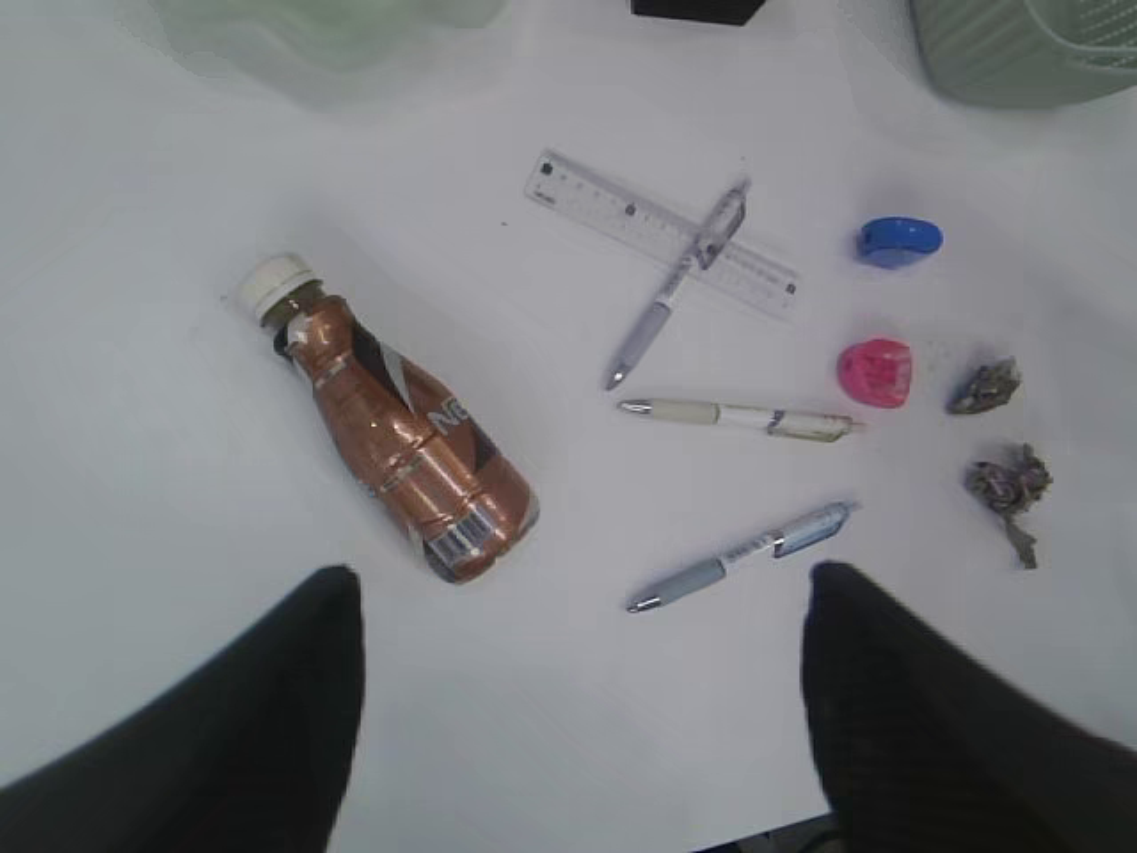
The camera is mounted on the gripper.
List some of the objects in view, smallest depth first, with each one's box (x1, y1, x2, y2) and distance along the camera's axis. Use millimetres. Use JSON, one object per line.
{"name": "brown bottle", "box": [240, 254, 538, 583], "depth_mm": 371}
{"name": "clear plastic ruler", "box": [526, 151, 799, 320], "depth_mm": 466}
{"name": "pen", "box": [618, 400, 863, 442], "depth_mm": 479}
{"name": "pen", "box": [627, 501, 858, 613], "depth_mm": 480}
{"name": "pen", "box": [606, 179, 750, 391], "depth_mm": 485}
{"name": "blue pencil sharpener", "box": [856, 217, 943, 268], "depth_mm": 488}
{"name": "pink plastic object", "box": [839, 339, 913, 409], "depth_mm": 493}
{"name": "green plastic basket", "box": [911, 0, 1137, 107], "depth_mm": 498}

